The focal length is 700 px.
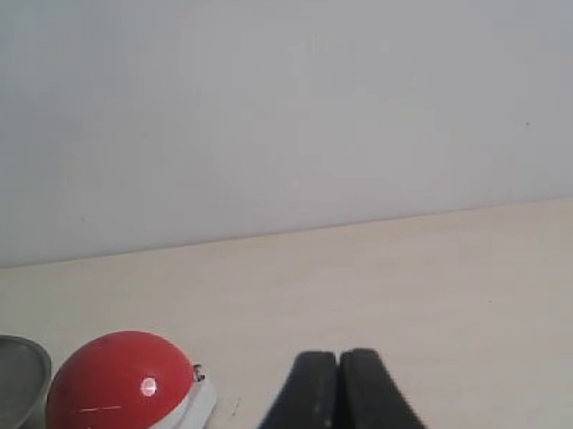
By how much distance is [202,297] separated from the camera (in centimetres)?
62.1

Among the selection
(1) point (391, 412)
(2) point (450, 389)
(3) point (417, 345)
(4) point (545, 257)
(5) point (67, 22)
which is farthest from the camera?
(5) point (67, 22)

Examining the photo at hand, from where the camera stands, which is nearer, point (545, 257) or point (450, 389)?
point (450, 389)

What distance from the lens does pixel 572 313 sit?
490 millimetres

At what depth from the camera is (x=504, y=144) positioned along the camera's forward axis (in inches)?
25.33

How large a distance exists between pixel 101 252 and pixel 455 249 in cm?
37.0

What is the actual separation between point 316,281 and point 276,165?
134mm

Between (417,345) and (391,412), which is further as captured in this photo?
(417,345)

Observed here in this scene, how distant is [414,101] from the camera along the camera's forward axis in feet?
2.082

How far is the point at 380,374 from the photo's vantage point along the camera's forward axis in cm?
10.6

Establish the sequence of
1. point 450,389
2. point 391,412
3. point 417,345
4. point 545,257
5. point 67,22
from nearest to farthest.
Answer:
point 391,412 → point 450,389 → point 417,345 → point 545,257 → point 67,22

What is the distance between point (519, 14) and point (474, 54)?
0.049 metres

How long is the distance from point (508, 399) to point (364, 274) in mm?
200

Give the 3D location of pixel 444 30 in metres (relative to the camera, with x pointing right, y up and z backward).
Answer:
(0.137, 0.160, -0.602)

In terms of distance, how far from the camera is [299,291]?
59.7 centimetres

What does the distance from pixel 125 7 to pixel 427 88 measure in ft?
0.907

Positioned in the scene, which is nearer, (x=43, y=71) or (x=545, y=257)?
(x=545, y=257)

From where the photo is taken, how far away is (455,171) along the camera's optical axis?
0.662m

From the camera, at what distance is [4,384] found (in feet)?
1.801

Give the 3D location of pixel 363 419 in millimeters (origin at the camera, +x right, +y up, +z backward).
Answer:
(10, -27, -92)

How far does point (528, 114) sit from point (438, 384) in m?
0.296

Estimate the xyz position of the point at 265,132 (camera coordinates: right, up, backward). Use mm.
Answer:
(-20, 78, -666)

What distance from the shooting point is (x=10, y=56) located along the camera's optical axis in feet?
2.168
